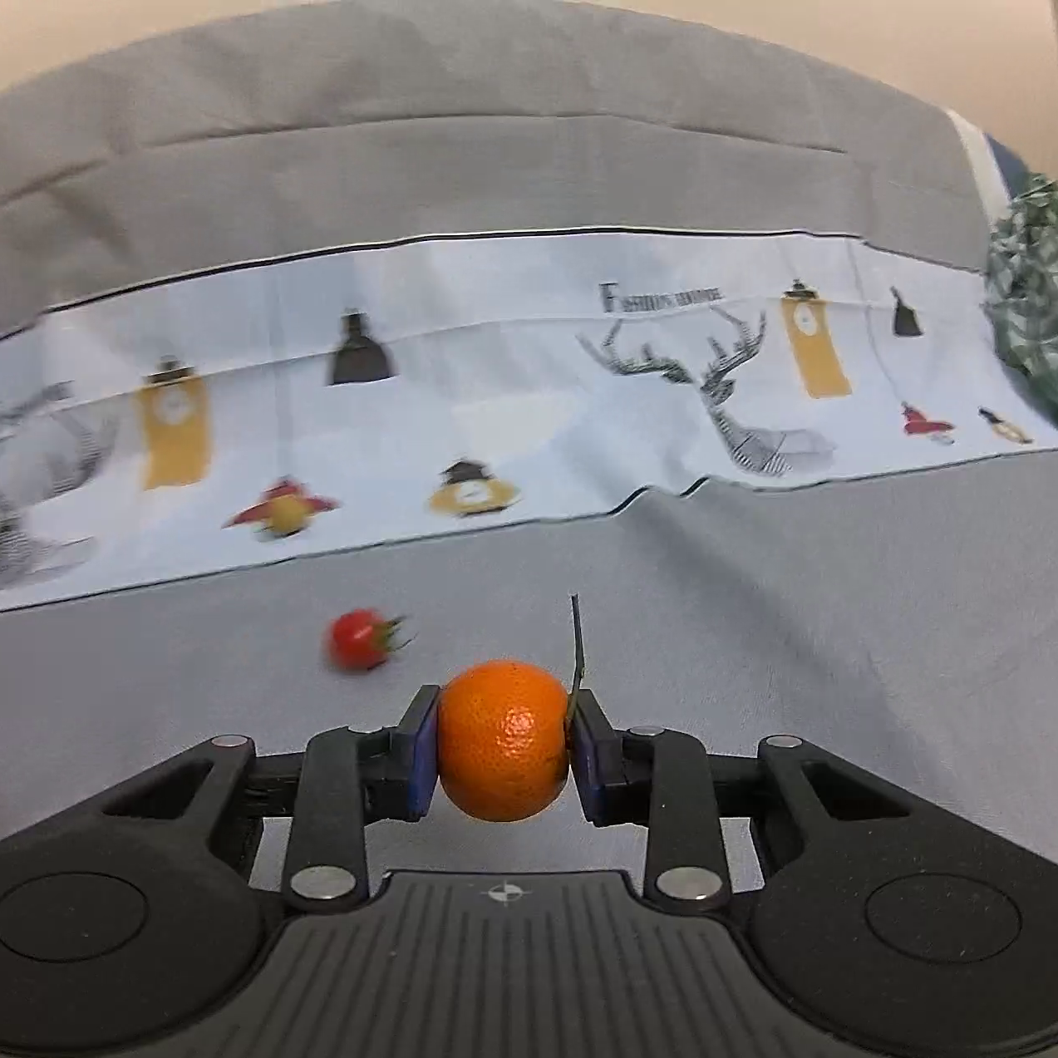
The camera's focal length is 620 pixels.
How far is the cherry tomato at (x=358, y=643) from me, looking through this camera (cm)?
Approximately 29.1cm.
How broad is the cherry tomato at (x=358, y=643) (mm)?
roughly 35mm
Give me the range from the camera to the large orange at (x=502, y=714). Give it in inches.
It's roughly 4.8in from the lens.
